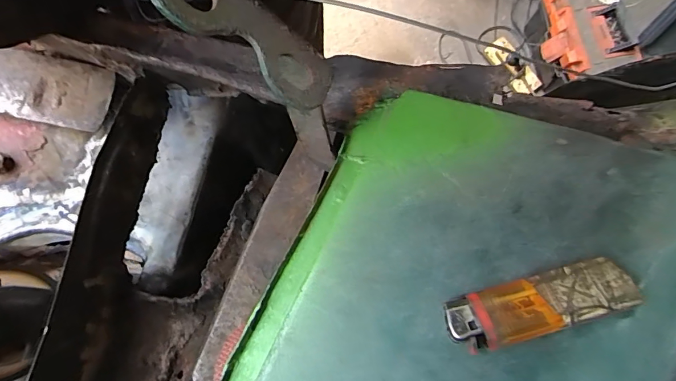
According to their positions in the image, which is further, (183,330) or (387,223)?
(183,330)

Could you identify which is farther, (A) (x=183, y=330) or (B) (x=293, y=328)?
(A) (x=183, y=330)

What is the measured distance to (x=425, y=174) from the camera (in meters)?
0.202

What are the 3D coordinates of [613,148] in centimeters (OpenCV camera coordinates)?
(14.3, -2.2, 20.6)

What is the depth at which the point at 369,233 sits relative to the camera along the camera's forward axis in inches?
7.64

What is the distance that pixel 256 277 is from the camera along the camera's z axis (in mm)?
319

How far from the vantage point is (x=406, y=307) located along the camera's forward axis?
183mm

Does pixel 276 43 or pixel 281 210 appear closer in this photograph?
pixel 276 43

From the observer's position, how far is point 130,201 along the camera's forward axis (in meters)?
0.283

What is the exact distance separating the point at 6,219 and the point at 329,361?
0.271 m

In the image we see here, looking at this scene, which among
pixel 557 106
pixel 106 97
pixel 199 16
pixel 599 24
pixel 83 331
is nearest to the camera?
pixel 199 16

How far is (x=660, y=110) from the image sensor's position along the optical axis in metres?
0.246

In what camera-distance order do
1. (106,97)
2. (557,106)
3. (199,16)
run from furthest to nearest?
(106,97) > (557,106) > (199,16)

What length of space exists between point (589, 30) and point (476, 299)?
122.8 centimetres

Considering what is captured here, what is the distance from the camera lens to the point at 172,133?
0.320 metres

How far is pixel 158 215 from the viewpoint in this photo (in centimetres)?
31.0

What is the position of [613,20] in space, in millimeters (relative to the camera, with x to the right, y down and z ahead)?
(745, -458, 1077)

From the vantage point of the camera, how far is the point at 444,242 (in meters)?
0.190

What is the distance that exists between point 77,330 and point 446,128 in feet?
0.832

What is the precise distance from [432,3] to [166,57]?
50.98 inches

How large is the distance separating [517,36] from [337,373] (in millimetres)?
1400

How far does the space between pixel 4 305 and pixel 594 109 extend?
0.373 metres

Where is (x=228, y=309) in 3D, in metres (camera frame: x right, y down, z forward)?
(-0.086, 0.094, 0.313)
